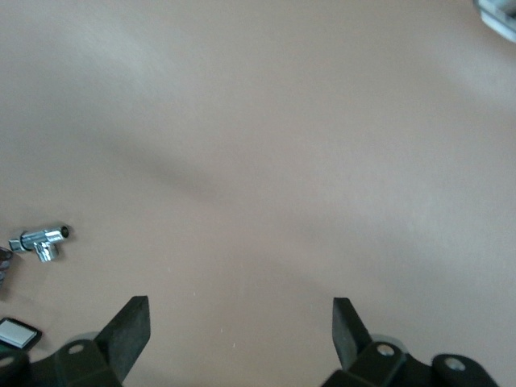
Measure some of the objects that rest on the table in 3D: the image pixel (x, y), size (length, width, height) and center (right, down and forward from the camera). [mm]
1. chrome metal pipe fitting: [43, 242], [62, 37, 20], [-249, 59, 363] mm

